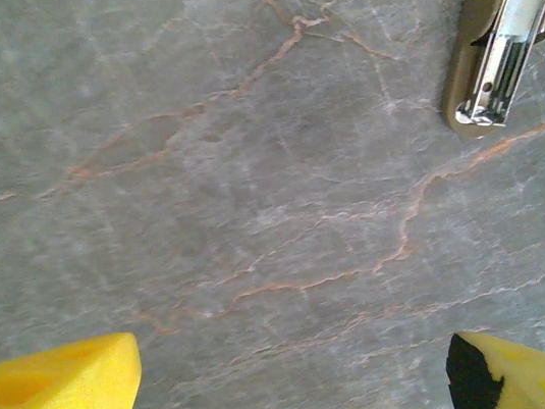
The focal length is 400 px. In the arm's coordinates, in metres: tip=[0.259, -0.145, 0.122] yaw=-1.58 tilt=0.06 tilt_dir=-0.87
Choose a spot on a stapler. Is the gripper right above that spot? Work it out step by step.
Stapler: at (497, 52)
Spot straight below the gripper: (279, 185)
Offset right in the picture ≈ 0.085 m
Offset up in the picture ≈ 0.060 m
Picture right, in the arm's axes = (cos(yaw), sin(yaw)) = (cos(-1.58), sin(-1.58)) = (-0.009, -1.000)
Picture up, in the arm's axes = (-sin(yaw), cos(yaw)) = (1.000, -0.009)
Move = offset right × picture right + offset up × picture up = 0.085 × (-0.009, -1.000) + 0.060 × (1.000, -0.009) = (0.059, -0.086) m
New position = tip + move = (0.259, -0.145) + (0.059, -0.086) = (0.318, -0.231) m
Distance to move = √(0.059² + (-0.086)²) = 0.104 m
Lined up (within 0.02 m)? 0.104 ≥ 0.02, so no
